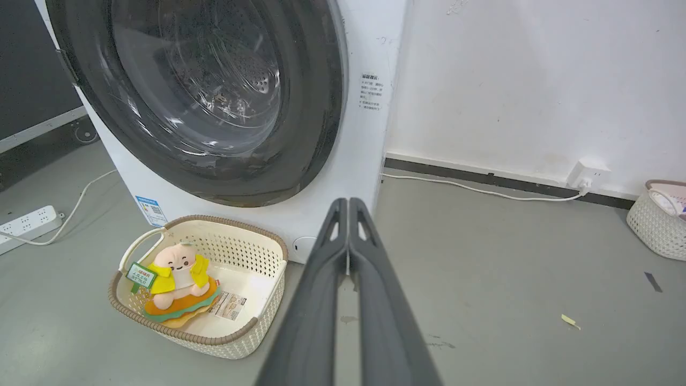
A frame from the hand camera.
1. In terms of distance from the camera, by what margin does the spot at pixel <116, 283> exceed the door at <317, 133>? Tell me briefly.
101 mm, approximately.
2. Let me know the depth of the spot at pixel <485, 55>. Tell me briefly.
It's roughly 733 mm from the lens.
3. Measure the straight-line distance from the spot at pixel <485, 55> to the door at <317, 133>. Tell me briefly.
It's about 656 mm.
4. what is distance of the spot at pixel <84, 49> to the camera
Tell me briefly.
The spot at pixel <84, 49> sits about 407 mm away.
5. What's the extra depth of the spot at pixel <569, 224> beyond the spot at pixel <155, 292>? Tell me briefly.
The gap is 342 mm.
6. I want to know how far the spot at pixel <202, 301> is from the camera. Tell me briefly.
540 mm or so.
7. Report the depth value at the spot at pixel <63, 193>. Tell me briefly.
Close to 870 mm.
